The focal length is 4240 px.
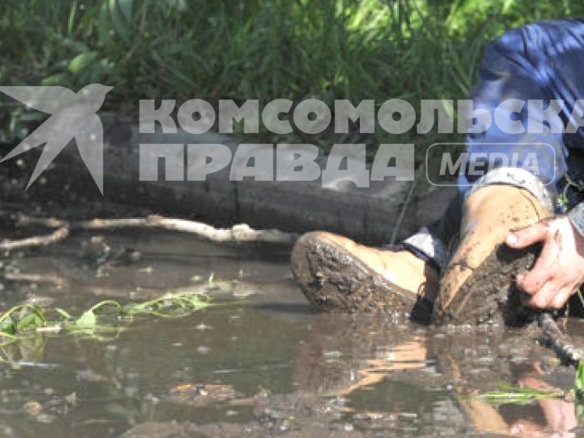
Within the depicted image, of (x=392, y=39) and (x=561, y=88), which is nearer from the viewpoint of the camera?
(x=561, y=88)

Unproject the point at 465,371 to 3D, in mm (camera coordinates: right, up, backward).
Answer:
(334, -292, -8146)

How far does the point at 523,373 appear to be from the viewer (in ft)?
26.6

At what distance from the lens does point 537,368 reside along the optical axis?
817cm

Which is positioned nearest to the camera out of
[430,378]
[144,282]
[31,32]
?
[430,378]

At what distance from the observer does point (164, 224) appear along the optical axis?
10004 millimetres

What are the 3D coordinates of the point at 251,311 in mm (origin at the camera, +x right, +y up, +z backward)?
(-86, -198, -9076)

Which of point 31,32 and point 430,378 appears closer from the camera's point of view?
point 430,378

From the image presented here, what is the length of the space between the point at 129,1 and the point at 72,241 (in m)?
0.71

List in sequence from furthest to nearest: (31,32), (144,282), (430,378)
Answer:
(31,32)
(144,282)
(430,378)

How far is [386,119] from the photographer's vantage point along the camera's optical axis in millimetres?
10535

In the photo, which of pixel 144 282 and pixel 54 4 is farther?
pixel 54 4

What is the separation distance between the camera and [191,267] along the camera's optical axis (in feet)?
32.4

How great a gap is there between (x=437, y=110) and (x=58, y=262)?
1.10 m

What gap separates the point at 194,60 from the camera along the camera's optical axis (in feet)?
36.7

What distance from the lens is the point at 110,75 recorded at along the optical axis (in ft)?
37.0

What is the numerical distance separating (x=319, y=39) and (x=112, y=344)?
2682mm

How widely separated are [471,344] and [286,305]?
0.75 m

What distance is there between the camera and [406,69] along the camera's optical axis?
425 inches

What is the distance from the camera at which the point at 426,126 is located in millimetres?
10394

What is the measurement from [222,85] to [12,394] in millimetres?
3405

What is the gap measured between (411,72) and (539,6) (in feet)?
2.97

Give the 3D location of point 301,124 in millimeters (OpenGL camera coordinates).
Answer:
(24, 239, -10732)
